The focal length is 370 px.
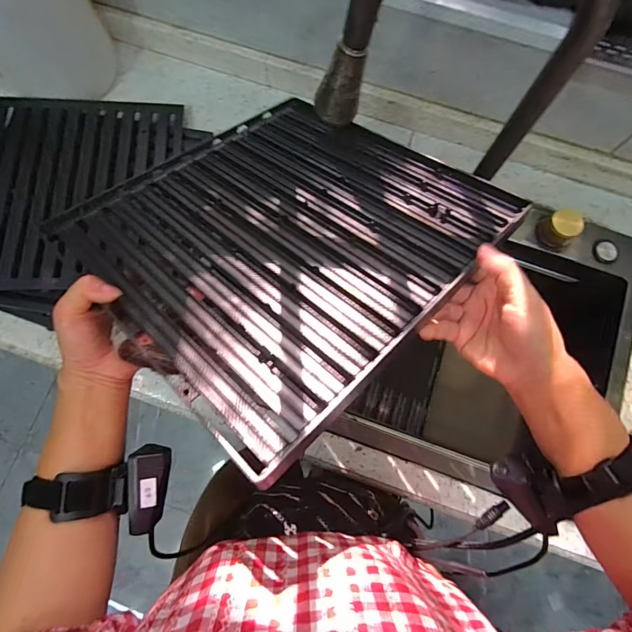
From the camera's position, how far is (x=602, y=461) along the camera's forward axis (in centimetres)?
28.5

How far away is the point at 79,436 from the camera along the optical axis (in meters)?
0.315

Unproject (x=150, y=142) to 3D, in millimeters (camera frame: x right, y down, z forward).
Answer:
(-273, -285, 613)

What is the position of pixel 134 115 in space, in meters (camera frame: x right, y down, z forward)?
(-0.306, -0.339, 0.629)

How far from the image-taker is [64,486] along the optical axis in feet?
0.973

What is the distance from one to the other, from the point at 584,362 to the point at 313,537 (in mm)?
528

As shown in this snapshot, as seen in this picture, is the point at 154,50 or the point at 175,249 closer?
the point at 175,249

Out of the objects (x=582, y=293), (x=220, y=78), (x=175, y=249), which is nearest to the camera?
(x=175, y=249)

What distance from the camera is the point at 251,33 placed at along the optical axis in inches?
23.67

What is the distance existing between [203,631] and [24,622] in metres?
0.152

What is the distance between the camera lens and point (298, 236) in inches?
14.12

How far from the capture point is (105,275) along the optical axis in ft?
1.124

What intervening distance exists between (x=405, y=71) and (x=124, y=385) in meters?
0.576

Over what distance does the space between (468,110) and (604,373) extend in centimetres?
46.0

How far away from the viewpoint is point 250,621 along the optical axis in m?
0.242

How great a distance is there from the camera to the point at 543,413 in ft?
0.998

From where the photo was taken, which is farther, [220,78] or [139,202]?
[220,78]

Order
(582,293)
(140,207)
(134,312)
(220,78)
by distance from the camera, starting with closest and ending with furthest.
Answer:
(134,312) → (140,207) → (582,293) → (220,78)

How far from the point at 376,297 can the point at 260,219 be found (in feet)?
0.484

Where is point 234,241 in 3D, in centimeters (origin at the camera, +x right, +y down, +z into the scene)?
(-7.9, -7.2, 35.8)

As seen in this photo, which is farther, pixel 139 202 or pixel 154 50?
pixel 154 50

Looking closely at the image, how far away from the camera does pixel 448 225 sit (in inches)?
14.14

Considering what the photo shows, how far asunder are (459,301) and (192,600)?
12.24 inches
